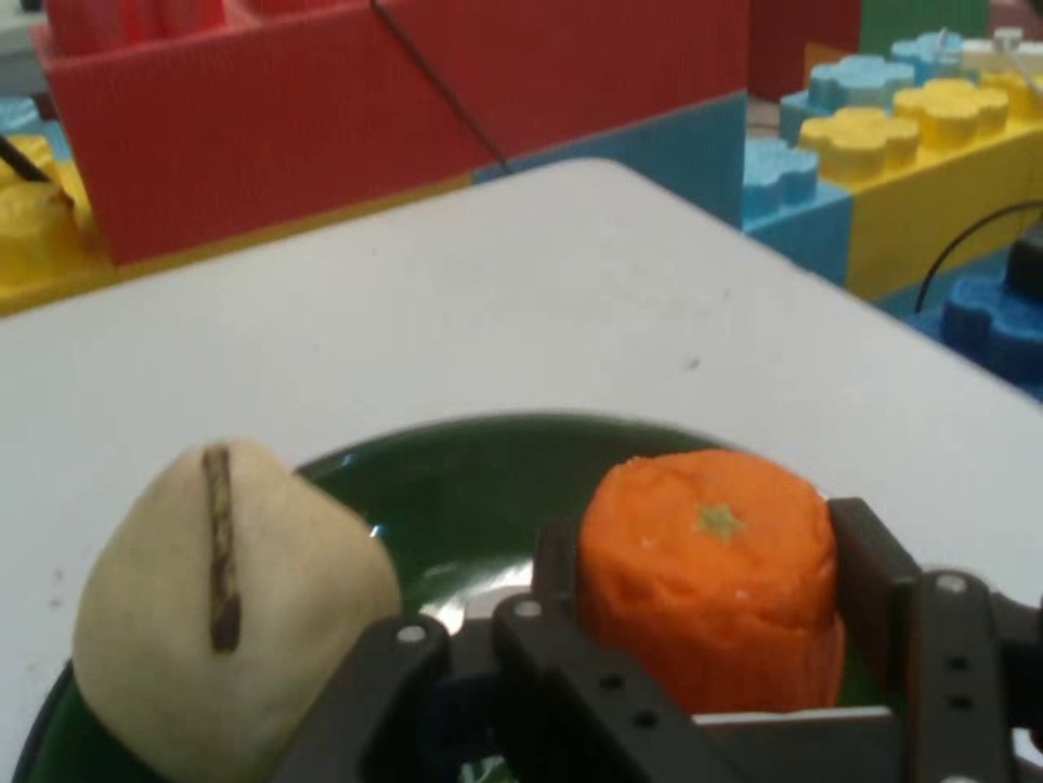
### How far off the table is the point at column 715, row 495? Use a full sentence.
The point at column 715, row 495 is 11.3 cm above the table.

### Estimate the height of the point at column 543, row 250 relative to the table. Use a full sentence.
Measured up from the table, the point at column 543, row 250 is at 0.0 cm.

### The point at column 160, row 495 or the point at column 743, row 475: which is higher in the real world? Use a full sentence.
Of the point at column 160, row 495 and the point at column 743, row 475, the point at column 743, row 475 is higher.

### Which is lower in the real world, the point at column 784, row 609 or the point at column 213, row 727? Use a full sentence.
The one that's lower is the point at column 213, row 727.

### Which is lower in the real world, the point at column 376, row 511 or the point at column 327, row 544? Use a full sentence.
Of the point at column 376, row 511 and the point at column 327, row 544, the point at column 376, row 511 is lower.

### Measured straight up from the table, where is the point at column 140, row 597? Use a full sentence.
The point at column 140, row 597 is 7.7 cm above the table.

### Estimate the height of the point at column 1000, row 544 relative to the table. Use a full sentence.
Relative to the table, the height of the point at column 1000, row 544 is 0.0 cm.

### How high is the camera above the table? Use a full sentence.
The lens's height over the table is 23.0 cm.

